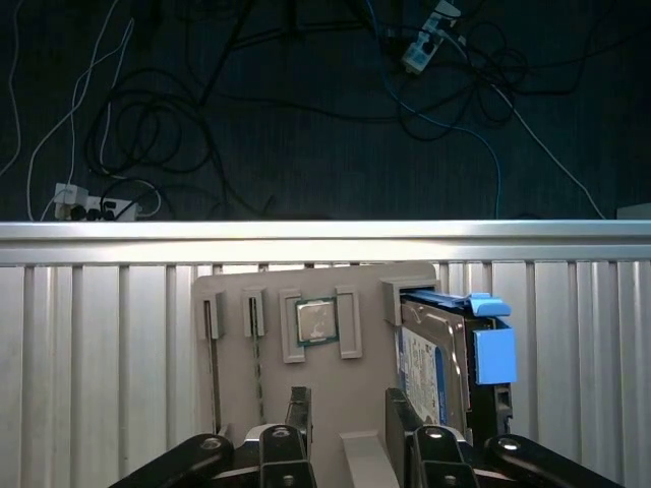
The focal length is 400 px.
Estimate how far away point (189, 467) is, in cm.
9.3
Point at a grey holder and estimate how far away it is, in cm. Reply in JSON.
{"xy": [235, 412], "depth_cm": 33.5}
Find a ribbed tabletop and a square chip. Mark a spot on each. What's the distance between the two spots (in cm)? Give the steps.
Ribbed tabletop: pixel (103, 347), depth: about 33.9 cm
Square chip: pixel (316, 321), depth: about 33.3 cm
Gap across the image: about 18.3 cm
Depth gap = 33.9 - 33.3 = 0.6 cm
Straight-line distance = sqrt(gap across the image^2 + depth gap^2) = sqrt(18.3^2 + 0.6^2) = 18.3 cm
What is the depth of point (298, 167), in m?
1.171
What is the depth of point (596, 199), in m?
1.204
